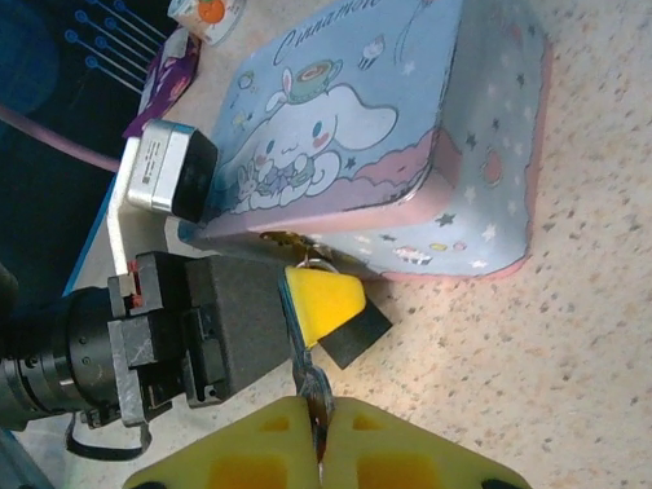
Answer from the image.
From the spot at pixel x=437, y=239, how far is the key at x=313, y=387 in centimeters? Roughly is fine. 11
What depth would a depth sensor at the camera report for the spot at pixel x=313, y=32 in centimeters? Roughly is fine. 26
Compare the depth of the tin at x=417, y=117 and the key at x=313, y=387; which is closer to the camera? key
Checking: how far is the spot at pixel x=299, y=214 from my camera right now in centimeters? Roughly is fine. 20
Measure the straight-line distance from the tin at x=417, y=117 to the spot at pixel x=414, y=259. [centimeters] Roughly is fine. 7
From the camera's point of view, is the spot at pixel x=414, y=259 more than 30 cm away? No.
